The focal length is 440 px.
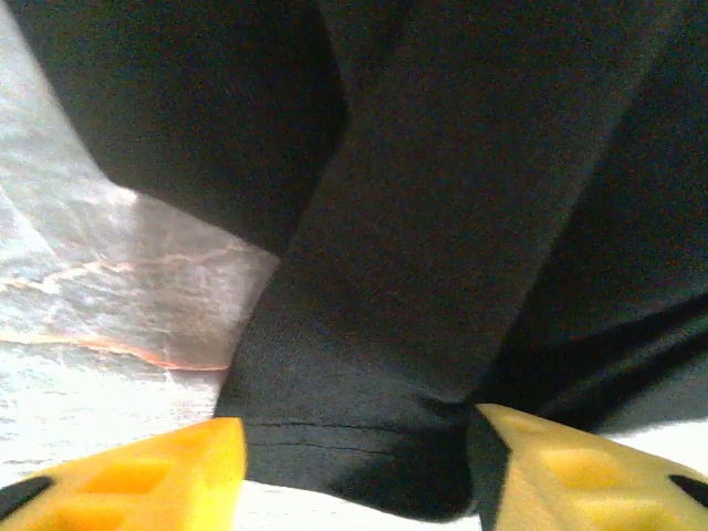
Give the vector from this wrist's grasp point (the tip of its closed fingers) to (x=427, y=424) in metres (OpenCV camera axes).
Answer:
(0.019, 0.005, 0.016)

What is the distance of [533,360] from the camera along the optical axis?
98mm

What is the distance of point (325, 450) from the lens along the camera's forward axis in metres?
0.115

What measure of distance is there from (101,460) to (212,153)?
54 millimetres

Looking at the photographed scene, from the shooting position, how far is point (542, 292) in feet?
0.293

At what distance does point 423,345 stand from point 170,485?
0.166 ft

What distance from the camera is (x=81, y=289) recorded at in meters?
0.088

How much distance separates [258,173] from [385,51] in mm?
29

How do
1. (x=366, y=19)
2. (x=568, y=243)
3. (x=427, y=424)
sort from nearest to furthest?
1. (x=366, y=19)
2. (x=568, y=243)
3. (x=427, y=424)

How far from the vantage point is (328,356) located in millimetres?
93

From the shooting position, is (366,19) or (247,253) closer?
(366,19)

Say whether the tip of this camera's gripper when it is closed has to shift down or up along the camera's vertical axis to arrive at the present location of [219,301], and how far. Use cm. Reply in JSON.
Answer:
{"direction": "up", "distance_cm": 2.7}

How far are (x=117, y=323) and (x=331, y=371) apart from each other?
4.7cm

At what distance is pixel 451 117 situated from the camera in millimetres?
66

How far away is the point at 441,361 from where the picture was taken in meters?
0.089

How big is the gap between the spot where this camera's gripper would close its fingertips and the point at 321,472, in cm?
3.4

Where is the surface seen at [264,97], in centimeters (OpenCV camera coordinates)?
(-1.4, -2.7, 7.0)

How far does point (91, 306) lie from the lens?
0.296 feet

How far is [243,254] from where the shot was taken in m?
0.088

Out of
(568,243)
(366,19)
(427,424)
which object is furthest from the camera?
(427,424)

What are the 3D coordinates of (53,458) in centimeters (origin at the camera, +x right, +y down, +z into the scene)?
(-7.8, 5.1, 11.3)

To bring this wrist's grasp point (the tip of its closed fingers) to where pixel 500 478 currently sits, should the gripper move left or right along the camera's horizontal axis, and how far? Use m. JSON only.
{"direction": "right", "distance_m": 0.024}

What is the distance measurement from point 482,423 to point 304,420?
1.81 inches

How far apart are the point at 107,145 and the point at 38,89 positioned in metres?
0.012

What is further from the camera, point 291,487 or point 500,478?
point 291,487

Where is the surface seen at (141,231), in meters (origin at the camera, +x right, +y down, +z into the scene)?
(-0.040, -0.007, 0.083)
